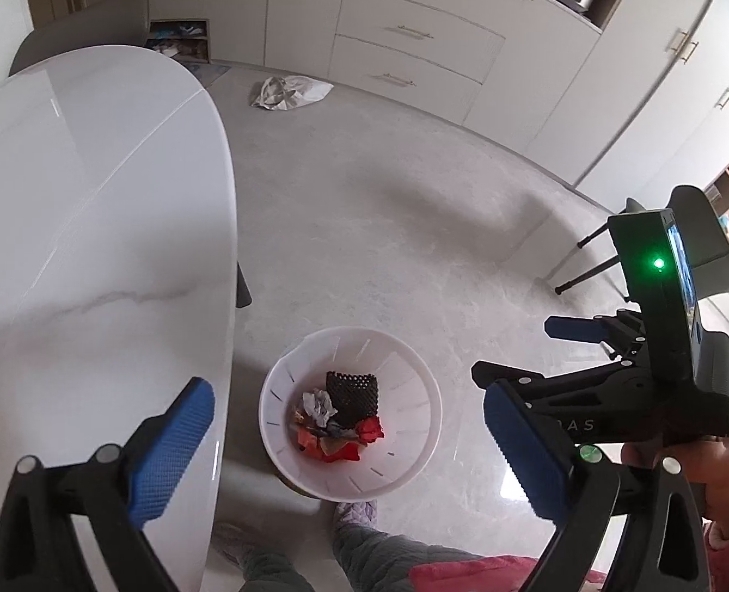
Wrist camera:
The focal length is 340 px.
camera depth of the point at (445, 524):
32.7 in
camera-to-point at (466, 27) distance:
44.2 in
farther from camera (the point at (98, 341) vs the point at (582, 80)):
the point at (582, 80)
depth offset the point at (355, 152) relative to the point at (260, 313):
15.8 in
